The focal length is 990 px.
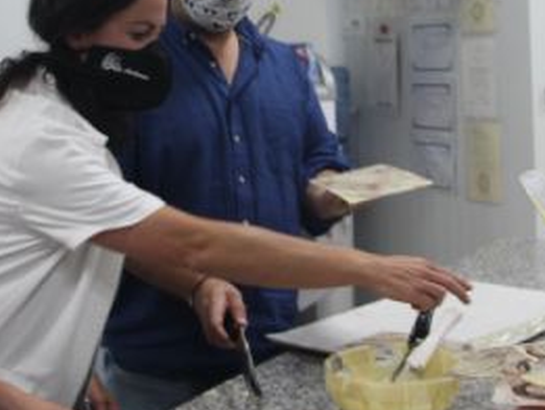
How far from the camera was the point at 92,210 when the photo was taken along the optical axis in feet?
4.73

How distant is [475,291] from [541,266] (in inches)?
15.5

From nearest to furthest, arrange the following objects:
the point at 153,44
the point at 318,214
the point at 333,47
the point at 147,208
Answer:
the point at 147,208, the point at 153,44, the point at 318,214, the point at 333,47

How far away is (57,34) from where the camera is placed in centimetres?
163

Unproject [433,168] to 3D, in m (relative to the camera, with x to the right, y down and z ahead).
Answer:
(0.62, -0.14, 3.83)

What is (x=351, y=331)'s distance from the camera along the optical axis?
1839 mm

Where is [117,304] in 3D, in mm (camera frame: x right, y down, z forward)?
(-297, 189, 1923)

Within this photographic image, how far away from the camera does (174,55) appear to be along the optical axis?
2026mm

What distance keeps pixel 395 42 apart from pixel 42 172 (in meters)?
2.70

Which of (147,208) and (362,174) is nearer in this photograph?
(147,208)

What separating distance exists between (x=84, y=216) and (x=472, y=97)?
7.77 feet

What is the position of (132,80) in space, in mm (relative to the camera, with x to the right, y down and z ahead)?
(-238, -211, 1666)

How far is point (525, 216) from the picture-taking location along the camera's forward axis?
3384 millimetres

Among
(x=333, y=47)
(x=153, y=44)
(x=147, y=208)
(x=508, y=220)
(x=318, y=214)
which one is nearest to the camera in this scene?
(x=147, y=208)

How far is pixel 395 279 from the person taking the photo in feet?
5.00

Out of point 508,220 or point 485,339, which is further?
point 508,220

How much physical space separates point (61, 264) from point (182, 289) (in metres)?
0.27

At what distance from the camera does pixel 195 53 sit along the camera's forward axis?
6.67 ft

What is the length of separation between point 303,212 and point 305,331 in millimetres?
333

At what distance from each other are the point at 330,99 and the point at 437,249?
2.35 ft

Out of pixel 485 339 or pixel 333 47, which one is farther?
pixel 333 47

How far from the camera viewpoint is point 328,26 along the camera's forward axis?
4258 millimetres

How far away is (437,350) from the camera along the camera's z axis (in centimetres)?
154
